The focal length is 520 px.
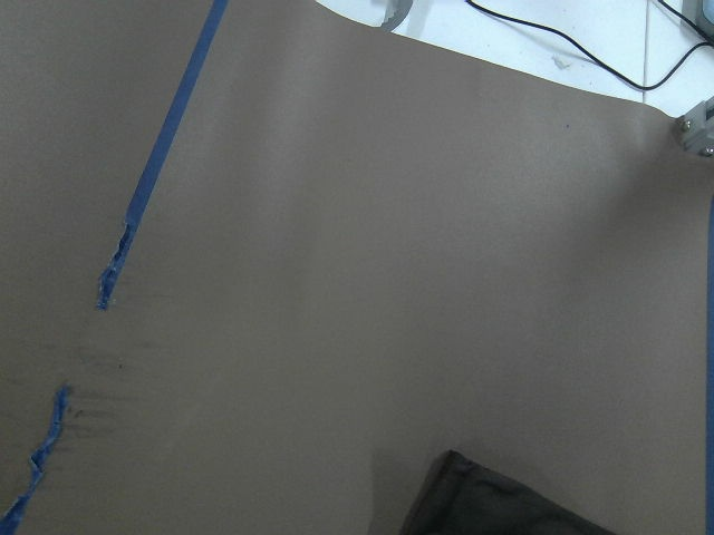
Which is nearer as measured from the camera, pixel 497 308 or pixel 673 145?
pixel 497 308

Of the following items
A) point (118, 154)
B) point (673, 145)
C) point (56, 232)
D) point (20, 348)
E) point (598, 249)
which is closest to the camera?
point (20, 348)

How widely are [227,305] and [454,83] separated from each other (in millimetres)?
237

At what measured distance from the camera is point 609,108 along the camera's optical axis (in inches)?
15.95

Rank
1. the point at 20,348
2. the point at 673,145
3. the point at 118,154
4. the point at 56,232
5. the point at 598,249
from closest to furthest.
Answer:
1. the point at 20,348
2. the point at 56,232
3. the point at 118,154
4. the point at 598,249
5. the point at 673,145

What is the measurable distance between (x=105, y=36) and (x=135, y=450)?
0.28 metres

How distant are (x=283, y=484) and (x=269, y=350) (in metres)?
0.08

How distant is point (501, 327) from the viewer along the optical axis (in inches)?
13.43

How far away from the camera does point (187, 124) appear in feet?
1.15

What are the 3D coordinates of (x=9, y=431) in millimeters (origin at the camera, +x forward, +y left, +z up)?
(281, 190, -88)

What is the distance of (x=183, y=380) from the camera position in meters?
0.30

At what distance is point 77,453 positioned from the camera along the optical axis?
11.15 inches

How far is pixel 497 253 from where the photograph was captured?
1.170ft

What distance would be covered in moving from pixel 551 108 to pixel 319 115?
18.0 centimetres

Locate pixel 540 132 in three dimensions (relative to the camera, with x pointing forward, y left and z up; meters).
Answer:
(0.392, -0.138, 0.105)

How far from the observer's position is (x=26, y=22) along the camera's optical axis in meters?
0.36

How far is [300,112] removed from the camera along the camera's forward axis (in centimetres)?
36.6

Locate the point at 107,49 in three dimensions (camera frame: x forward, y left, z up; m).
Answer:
(0.359, 0.173, 0.153)

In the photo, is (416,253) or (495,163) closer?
(416,253)

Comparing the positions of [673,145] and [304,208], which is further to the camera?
[673,145]

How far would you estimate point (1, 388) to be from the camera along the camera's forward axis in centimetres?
28.7

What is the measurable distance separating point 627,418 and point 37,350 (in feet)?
1.19

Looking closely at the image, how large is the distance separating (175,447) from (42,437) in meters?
0.07
